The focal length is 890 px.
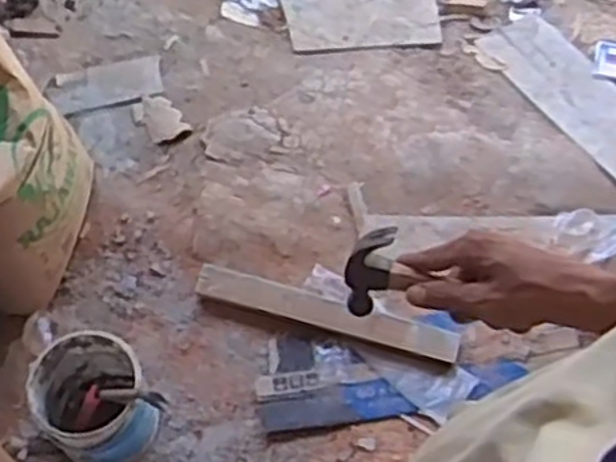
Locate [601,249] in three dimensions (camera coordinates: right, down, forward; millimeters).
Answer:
(547, 34, 1669)

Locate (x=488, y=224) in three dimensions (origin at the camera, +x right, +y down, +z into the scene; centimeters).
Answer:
(35.2, -1.2, 174.7)

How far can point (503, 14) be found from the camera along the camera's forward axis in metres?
2.050

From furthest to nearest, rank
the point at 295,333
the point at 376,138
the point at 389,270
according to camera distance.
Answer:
the point at 376,138
the point at 295,333
the point at 389,270

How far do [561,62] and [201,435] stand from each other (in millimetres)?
1109

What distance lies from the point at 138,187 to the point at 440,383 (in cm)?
71.2

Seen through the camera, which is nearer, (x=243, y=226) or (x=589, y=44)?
(x=243, y=226)

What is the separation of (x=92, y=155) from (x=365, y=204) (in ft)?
1.877

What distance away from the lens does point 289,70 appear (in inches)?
77.49

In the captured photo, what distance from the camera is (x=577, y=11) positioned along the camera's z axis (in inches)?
79.73

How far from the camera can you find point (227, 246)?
1.694 meters

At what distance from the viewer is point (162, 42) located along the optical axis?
1.990 m

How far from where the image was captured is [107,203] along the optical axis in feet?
5.837

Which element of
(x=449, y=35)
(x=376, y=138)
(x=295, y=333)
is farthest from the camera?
(x=449, y=35)

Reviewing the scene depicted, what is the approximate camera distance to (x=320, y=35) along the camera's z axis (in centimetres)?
204.5

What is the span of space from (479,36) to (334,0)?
35.4cm

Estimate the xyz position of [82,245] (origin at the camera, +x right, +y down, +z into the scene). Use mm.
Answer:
(-443, 27, 1739)

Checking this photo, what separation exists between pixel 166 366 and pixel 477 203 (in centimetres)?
68.2

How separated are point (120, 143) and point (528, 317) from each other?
52.14 inches

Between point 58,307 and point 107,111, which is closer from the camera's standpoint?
point 58,307

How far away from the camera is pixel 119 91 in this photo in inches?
75.50

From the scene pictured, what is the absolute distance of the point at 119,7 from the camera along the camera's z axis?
202.1 centimetres

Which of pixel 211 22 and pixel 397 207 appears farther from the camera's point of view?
pixel 211 22
